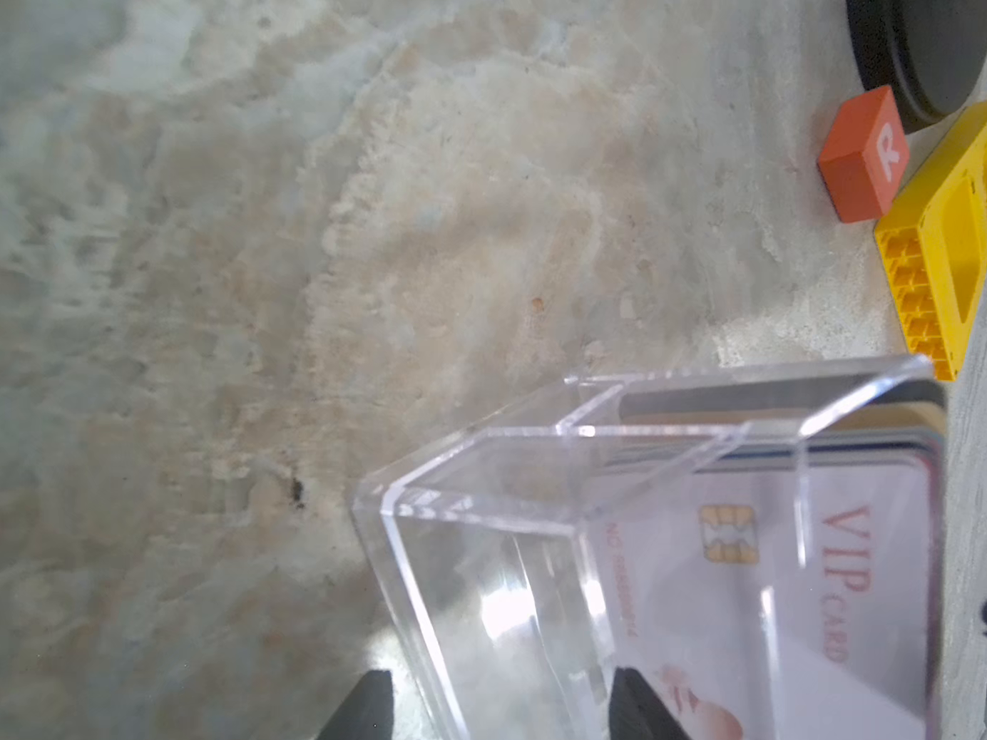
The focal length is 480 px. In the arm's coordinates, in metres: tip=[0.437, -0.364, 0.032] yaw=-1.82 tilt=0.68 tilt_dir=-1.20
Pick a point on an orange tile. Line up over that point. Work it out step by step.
Orange tile: pixel (862, 157)
Where the gripper would land: (451, 647)
Error right in the picture ≈ 0.160 m
Error up in the picture ≈ 0.132 m
Picture right, in the arm's axes = (cos(yaw), sin(yaw)) = (cos(-1.82), sin(-1.82)) = (-0.247, -0.969)
Picture up, in the arm's axes = (-sin(yaw), cos(yaw)) = (0.969, -0.247)
Move = error right * picture right + error up * picture up = 0.160 * (-0.247, -0.969) + 0.132 * (0.969, -0.247) = (0.088, -0.188) m
New position = tip + move = (0.437, -0.364) + (0.088, -0.188) = (0.525, -0.552) m
Distance to move = sqrt(0.088^2 + (-0.188)^2) = 0.208 m
Lined up before moving (within 0.02 m)? 0.208 >= 0.02, so no
